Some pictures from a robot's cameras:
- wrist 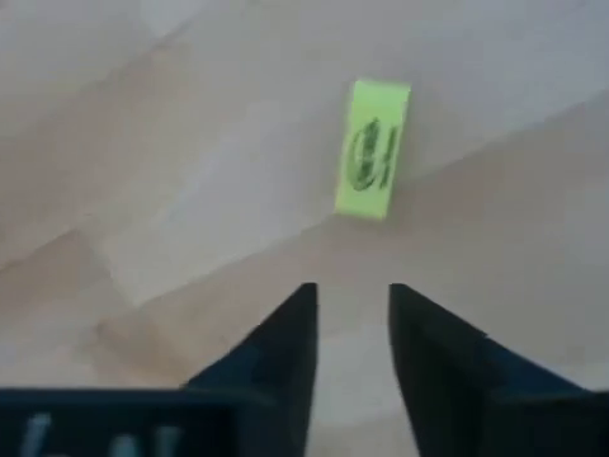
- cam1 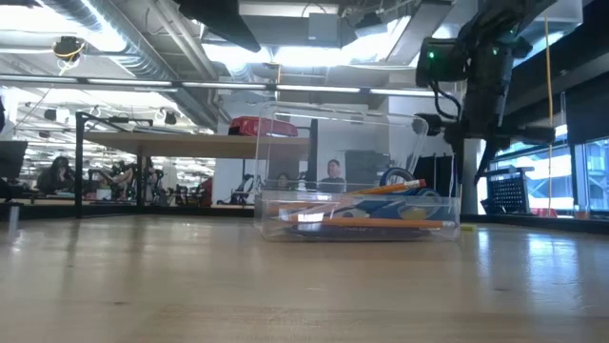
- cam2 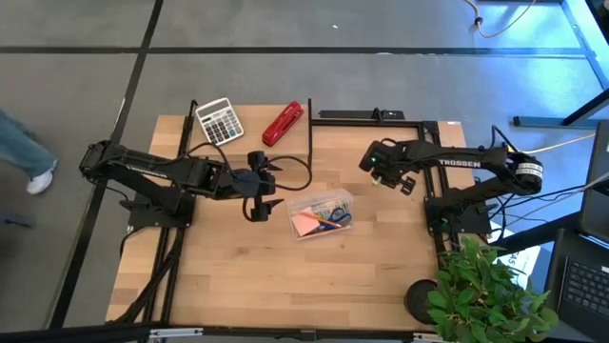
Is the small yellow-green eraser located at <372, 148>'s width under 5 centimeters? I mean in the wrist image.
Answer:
Yep
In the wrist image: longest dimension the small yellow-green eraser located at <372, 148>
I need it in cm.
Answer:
That's around 5 centimeters.
